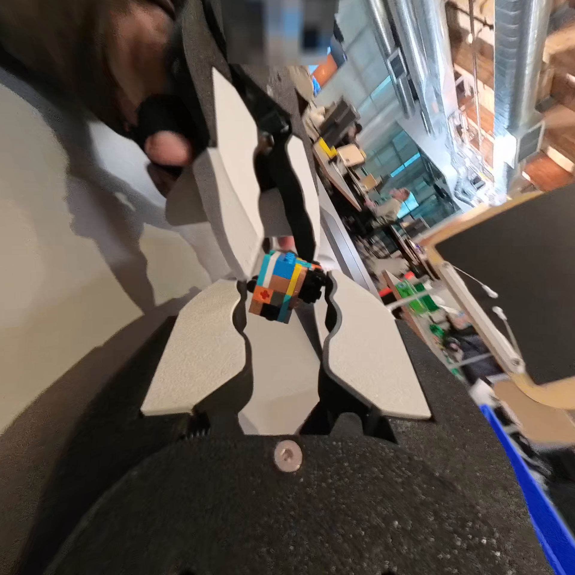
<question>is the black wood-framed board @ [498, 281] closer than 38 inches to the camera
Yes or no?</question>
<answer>Yes.</answer>
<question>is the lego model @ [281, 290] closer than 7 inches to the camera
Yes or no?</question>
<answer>Yes.</answer>
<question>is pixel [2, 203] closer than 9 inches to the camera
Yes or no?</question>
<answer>Yes.</answer>
